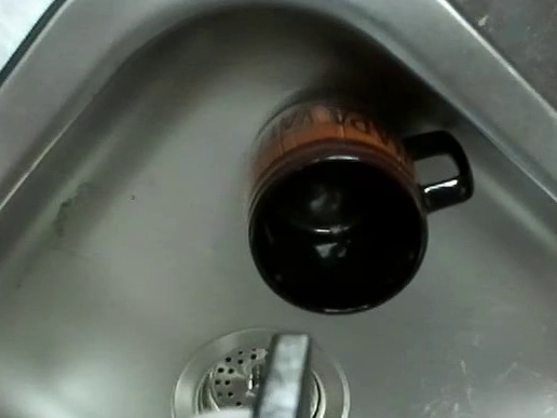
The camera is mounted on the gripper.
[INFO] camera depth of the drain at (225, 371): 54.2 centimetres
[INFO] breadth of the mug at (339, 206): 9.3 centimetres
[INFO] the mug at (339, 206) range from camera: 44.3 centimetres
